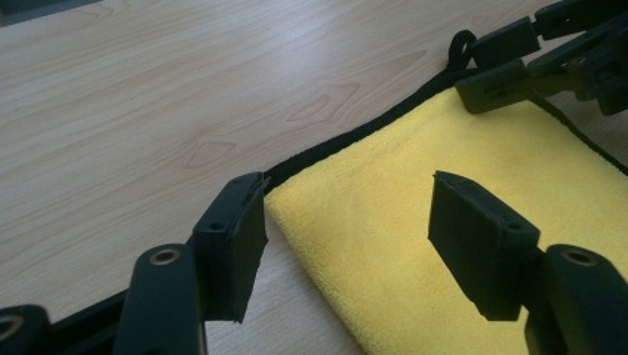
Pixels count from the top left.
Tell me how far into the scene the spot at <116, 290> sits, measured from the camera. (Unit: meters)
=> Around 0.152 meters.
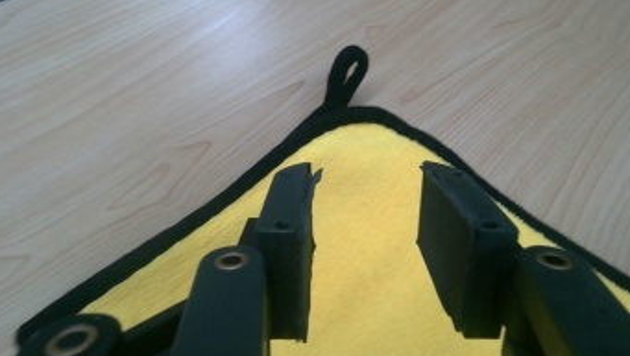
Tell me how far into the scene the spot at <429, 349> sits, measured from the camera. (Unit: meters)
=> Around 0.171 meters.
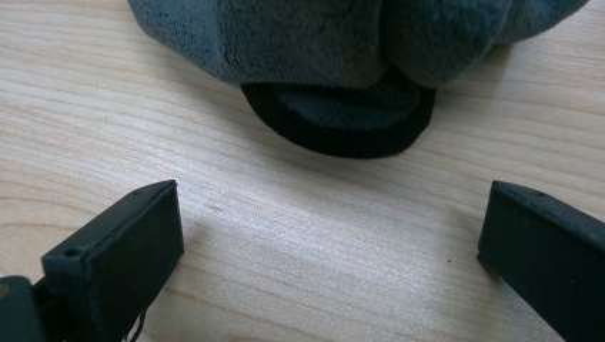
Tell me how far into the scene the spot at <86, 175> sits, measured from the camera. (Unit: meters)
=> Around 0.110 meters.
